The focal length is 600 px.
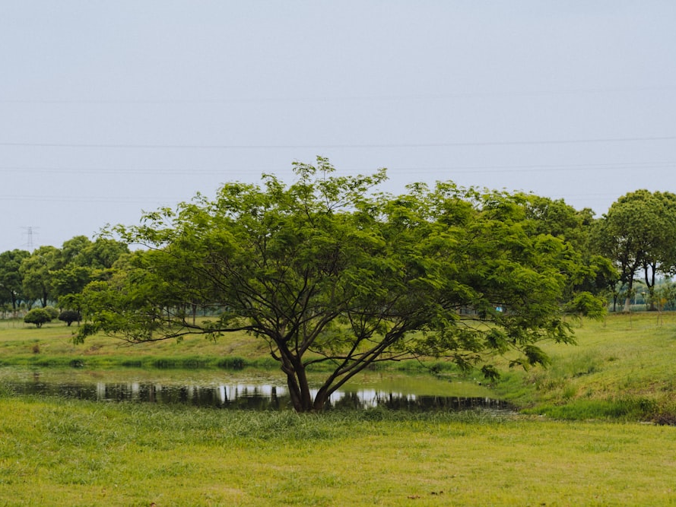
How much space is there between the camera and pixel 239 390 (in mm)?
37491

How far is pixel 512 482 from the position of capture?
1135 cm

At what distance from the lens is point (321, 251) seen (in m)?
20.7

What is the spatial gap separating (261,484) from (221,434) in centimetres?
568

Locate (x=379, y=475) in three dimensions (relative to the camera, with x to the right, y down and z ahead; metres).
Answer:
(0.81, 4.39, 11.96)

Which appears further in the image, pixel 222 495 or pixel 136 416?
pixel 136 416

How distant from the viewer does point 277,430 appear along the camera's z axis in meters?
17.2

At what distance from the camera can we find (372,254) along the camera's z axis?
869 inches

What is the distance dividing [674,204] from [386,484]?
66.5 metres

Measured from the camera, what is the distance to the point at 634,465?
41.8 ft

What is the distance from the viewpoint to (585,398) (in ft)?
84.5

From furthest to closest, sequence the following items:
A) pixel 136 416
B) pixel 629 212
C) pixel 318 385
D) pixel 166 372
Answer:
pixel 629 212 > pixel 166 372 > pixel 318 385 > pixel 136 416

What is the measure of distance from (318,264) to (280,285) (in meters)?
2.74

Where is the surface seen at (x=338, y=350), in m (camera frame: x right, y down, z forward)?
(-0.01, 4.52, 28.09)

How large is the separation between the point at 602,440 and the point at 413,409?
45.2 feet

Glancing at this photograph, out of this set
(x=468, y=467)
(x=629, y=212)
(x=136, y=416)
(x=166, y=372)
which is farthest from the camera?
(x=629, y=212)

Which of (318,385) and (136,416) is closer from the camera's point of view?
(136,416)

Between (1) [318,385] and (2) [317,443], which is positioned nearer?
(2) [317,443]

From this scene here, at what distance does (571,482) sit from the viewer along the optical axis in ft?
37.2

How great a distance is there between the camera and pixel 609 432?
17.3 meters

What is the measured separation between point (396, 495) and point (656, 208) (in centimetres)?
6147

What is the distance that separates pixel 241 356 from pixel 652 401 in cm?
3661

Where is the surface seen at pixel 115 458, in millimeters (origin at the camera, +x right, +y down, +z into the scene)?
(-4894, 4509, 13162)
